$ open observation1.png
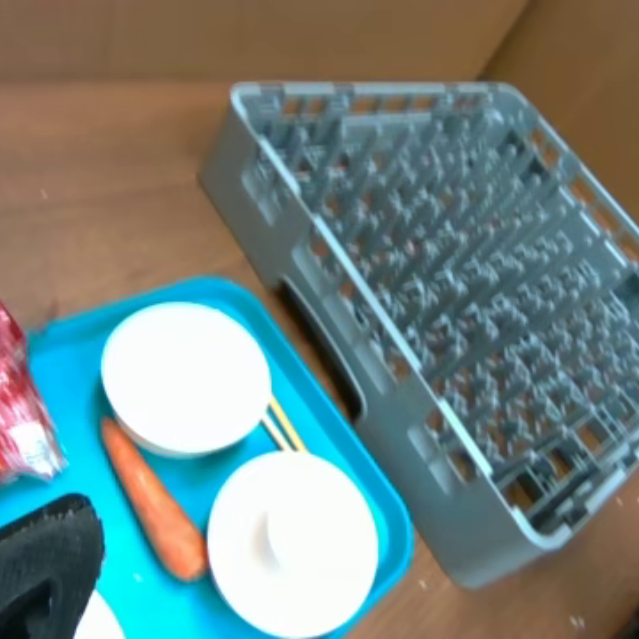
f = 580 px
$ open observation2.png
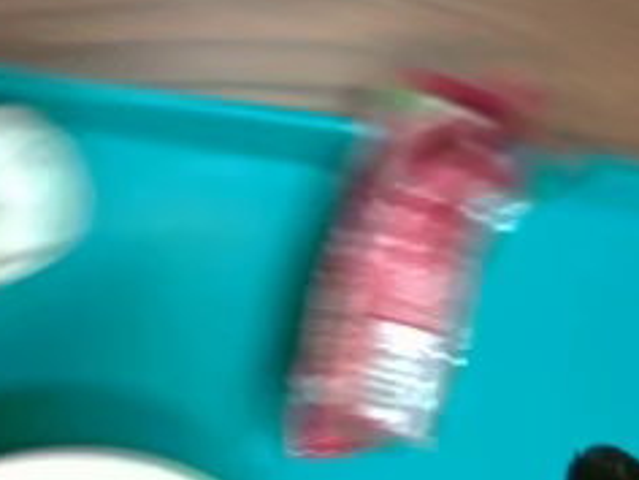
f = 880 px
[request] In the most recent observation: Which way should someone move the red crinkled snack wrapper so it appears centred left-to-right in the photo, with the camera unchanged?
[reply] Left
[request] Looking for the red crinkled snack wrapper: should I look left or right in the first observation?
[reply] Left
